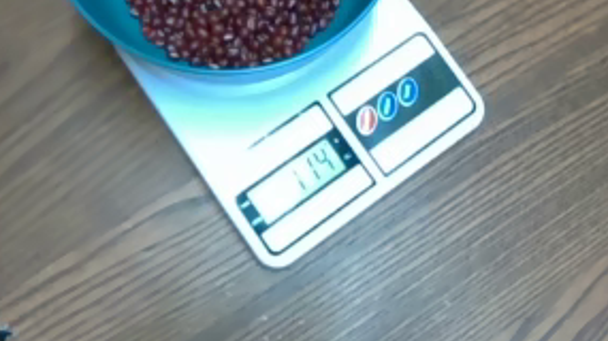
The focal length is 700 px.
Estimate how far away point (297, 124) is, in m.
0.377
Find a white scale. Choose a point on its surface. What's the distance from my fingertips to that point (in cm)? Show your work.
Where the fingertips would meet: pixel (322, 335), depth ≈ 9.5 cm
White scale: pixel (306, 141), depth ≈ 37.5 cm
Forward = object depth - fingertip depth = 37.5 - 9.5 = 28.0 cm
Right of the fingertips ≈ -1.1 cm
Down from the fingertips ≈ -0.6 cm
Straight-line distance = √(forward² + right² + down²) = √(28.0² + (-1.1)² + (-0.6)²) = 28.0 cm
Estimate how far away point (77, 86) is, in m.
0.397
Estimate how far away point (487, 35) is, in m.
0.423
